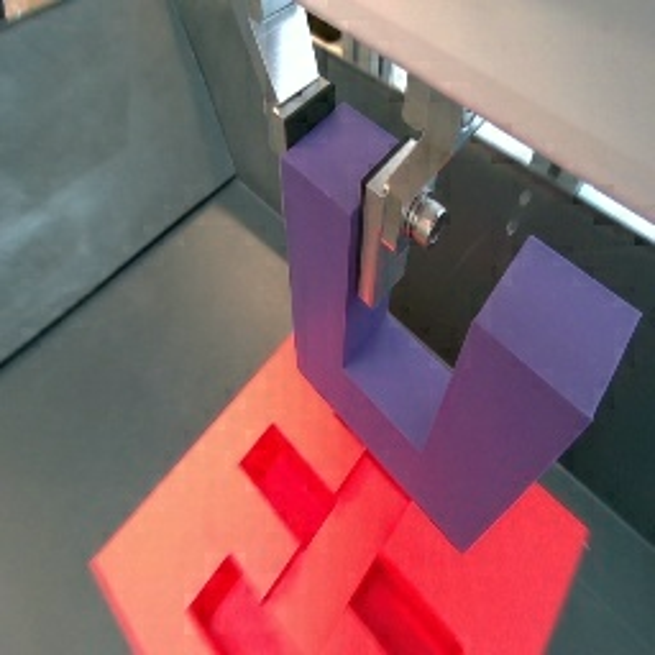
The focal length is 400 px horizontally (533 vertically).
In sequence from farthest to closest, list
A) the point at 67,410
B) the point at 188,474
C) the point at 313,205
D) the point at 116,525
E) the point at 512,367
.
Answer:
the point at 67,410 > the point at 116,525 > the point at 188,474 > the point at 313,205 > the point at 512,367

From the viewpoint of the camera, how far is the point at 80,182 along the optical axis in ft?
1.383

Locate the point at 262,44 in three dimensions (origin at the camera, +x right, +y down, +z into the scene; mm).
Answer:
(-17, -64, 119)

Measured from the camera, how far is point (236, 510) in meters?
0.269

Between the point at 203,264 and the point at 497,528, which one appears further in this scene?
the point at 203,264

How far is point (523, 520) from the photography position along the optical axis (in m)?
0.260

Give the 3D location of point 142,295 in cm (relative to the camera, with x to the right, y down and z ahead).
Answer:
(-19.0, -2.5, 42.3)

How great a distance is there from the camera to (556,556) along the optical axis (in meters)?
0.250

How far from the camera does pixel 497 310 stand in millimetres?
100

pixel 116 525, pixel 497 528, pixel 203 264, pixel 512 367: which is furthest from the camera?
pixel 203 264

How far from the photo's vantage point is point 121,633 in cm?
28.3

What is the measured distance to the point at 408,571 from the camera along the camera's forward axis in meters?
0.247

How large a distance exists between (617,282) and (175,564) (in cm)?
31.4

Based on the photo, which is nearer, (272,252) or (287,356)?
(287,356)

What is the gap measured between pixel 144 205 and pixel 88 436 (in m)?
0.202

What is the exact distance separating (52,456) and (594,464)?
1.477 feet

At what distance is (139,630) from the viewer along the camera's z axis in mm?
236

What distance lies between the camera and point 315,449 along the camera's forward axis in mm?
287

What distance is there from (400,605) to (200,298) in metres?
0.286

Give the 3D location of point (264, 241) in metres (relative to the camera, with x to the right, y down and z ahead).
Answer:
(-0.063, -0.073, 0.454)

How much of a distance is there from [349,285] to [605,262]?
0.210 metres

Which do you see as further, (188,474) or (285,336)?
(285,336)

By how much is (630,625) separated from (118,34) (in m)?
0.621
